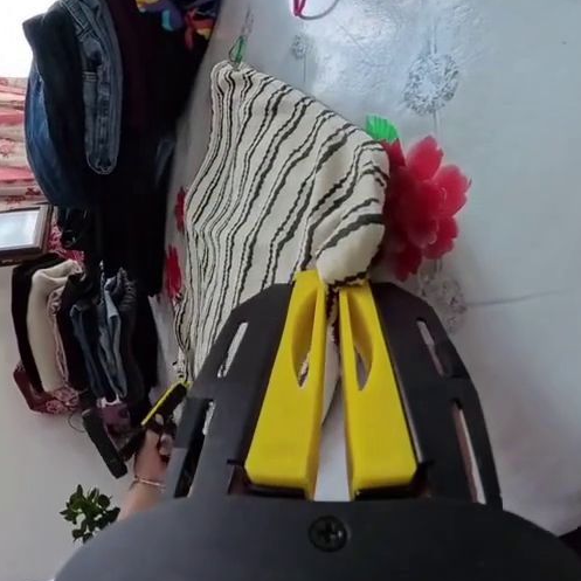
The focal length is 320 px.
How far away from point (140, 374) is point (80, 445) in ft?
3.167

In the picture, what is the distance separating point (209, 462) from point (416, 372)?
2.09 inches

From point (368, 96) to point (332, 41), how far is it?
0.066m

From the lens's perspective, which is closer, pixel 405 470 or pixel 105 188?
pixel 405 470

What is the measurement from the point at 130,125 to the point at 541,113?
0.591 meters

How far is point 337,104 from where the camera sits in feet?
0.663

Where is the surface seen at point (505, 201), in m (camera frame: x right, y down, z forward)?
(0.094, -0.038, 0.120)

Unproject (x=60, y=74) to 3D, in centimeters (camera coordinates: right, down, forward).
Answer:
(-36.4, -32.6, 36.6)

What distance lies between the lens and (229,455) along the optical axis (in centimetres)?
6.5

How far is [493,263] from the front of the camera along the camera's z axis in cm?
12.8

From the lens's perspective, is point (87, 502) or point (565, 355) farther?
point (87, 502)

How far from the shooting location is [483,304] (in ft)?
0.441

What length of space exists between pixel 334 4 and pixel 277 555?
0.297 m

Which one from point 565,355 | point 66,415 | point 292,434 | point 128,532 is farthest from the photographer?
point 66,415

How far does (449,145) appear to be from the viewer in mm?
139

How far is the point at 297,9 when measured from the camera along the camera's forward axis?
220 mm

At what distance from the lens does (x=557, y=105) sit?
0.300ft

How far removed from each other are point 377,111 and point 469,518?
0.199 m

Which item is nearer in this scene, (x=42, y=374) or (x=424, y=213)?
(x=424, y=213)

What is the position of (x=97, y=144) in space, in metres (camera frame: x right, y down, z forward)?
(-0.338, -0.246, 0.477)

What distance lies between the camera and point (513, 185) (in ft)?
0.379

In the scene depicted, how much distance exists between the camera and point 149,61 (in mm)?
412

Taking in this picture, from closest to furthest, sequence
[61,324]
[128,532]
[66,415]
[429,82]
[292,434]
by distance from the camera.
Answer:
[128,532] < [292,434] < [429,82] < [61,324] < [66,415]
